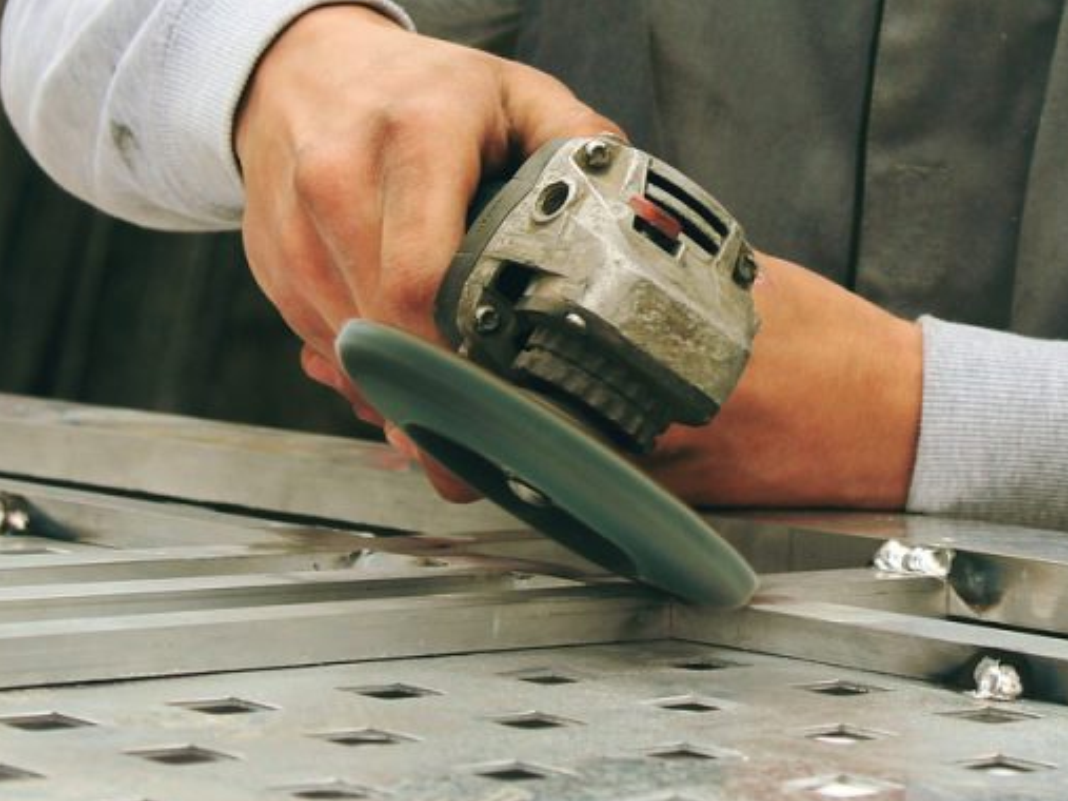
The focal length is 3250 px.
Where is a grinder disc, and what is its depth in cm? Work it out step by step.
Location: (542, 466)
Edges: (335, 338), (746, 597)
Size in pixels = √((746 − 335)² + (597 − 338)²) = 486 px
True size ≈ 11.5 cm
Distance from the camera = focal length × true size ÷ size in pixels = 3250 × 11.5 ÷ 486 = 76.9 cm
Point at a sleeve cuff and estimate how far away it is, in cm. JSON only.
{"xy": [226, 72], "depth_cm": 98.8}
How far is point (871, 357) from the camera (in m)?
0.959
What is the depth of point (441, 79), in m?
0.908
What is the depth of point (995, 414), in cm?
95.8
